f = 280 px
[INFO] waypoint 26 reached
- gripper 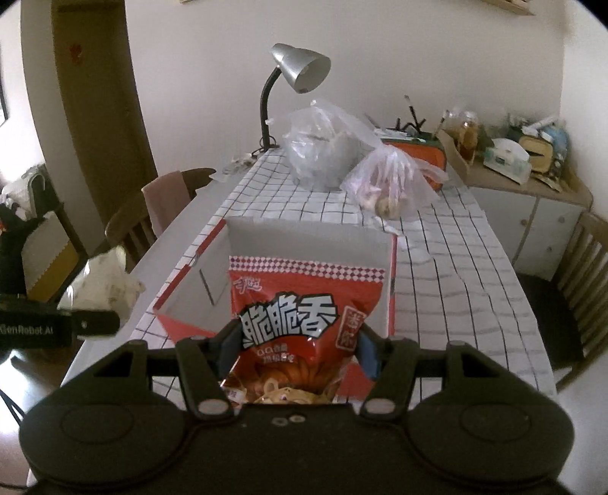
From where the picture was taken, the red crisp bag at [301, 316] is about 12.5 cm away.
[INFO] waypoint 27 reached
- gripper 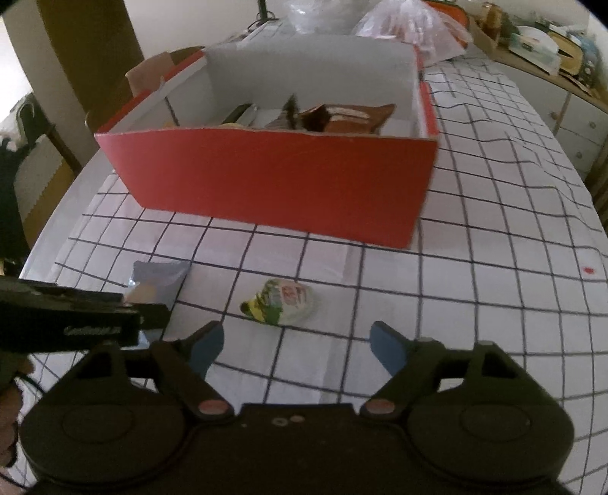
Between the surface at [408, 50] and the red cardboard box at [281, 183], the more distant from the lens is the surface at [408, 50].
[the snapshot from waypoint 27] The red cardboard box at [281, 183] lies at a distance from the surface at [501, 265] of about 19.5 cm.
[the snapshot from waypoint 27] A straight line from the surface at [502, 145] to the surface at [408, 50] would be 16.6 cm long.
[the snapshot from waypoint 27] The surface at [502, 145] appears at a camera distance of 27.1 cm.
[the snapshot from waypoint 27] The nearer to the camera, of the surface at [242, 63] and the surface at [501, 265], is the surface at [501, 265].
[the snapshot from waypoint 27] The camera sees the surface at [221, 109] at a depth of 37.0 cm.
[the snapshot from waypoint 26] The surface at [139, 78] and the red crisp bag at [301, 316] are 134.6 cm apart.
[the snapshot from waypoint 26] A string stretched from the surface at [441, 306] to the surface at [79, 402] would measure 46.3 cm.
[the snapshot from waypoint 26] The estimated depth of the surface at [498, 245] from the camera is 51.0 cm.
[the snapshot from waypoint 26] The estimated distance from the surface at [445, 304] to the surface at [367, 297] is 36.1 cm.
